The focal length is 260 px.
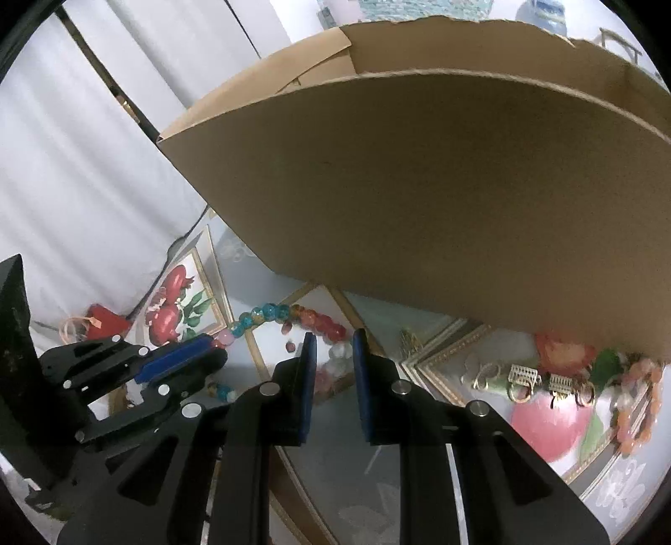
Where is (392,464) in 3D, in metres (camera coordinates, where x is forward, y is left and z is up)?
(0.093, -0.028, -0.086)

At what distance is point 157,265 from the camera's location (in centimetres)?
106.1

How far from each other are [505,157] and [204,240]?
0.818ft

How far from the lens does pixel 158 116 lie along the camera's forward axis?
0.791 metres

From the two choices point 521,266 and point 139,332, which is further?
point 139,332

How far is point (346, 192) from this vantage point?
0.220ft

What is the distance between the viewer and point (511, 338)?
10.2 cm

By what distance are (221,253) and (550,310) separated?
228 mm

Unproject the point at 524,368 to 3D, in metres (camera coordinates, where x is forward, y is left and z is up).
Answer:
(0.092, -0.092, -0.043)

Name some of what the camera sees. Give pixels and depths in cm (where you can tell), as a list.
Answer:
- open-topped box [420,189]: 5.4 cm
- orange bead bracelet [642,403]

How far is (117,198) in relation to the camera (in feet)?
2.581

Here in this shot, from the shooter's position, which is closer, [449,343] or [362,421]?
[362,421]

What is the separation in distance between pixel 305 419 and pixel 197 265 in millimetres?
192

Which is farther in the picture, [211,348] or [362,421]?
[211,348]

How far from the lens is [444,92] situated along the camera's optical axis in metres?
0.030

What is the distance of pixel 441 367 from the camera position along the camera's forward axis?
0.359 feet

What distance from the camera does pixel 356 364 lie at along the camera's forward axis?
0.325ft

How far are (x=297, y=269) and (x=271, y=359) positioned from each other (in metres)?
0.055
